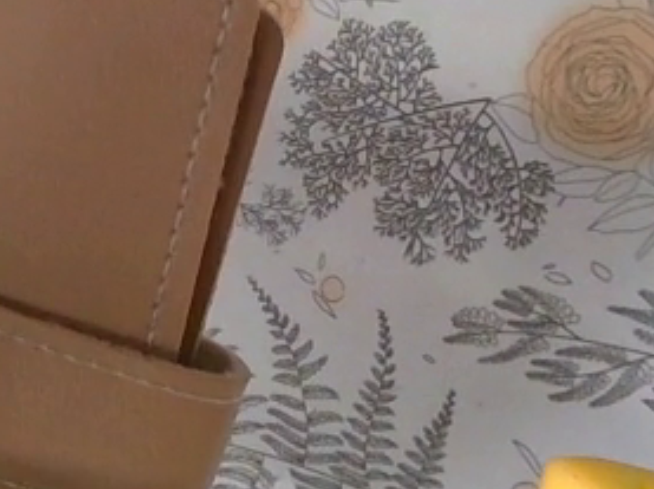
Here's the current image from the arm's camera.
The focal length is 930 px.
Q: How far into the scene is pixel x=336, y=249, counting from the camera?
(1) 0.27 m (2) 0.15 m (3) 0.08 m
A: 1
Q: Say how far pixel x=447, y=478 is from pixel x=350, y=478.
(1) 0.05 m (2) 0.01 m (3) 0.03 m
A: 3
Q: Compare the depth of pixel x=447, y=478 and pixel x=88, y=414; which is closer to the camera?
(1) pixel x=447, y=478 (2) pixel x=88, y=414
A: 2
Q: What is the depth value of pixel x=579, y=60?
(1) 0.43 m (2) 0.08 m (3) 0.14 m (4) 0.24 m
A: 4
Q: Can you tell how far pixel x=350, y=478 is from the camera?
(1) 0.14 m (2) 0.07 m (3) 0.26 m (4) 0.50 m
A: 3
Q: Is distance camera to pixel x=367, y=178 smaller than 0.66 m?
(1) Yes (2) No
A: 1
Q: Does pixel x=501, y=142 fall at a range of less than 0.1 m from the camera?
(1) No (2) Yes
A: 1
